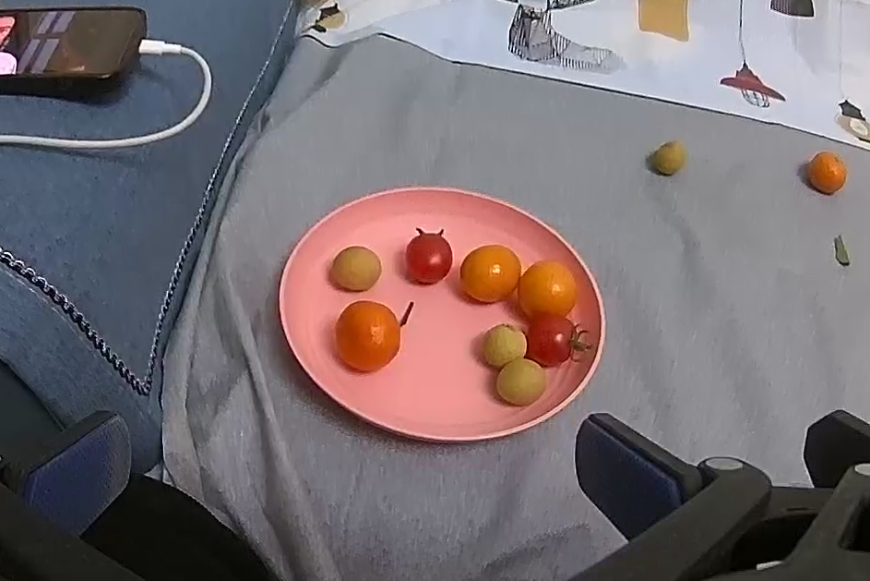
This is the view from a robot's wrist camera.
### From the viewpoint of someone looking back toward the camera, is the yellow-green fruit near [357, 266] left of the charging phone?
yes

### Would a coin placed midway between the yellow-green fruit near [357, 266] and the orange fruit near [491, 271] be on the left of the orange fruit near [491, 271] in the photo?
yes

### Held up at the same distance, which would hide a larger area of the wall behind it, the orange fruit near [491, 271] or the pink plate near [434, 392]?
the pink plate

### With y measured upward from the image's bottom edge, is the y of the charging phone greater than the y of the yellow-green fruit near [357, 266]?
yes

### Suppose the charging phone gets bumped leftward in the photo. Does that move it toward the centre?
no

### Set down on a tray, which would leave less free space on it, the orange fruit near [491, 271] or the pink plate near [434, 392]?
the pink plate

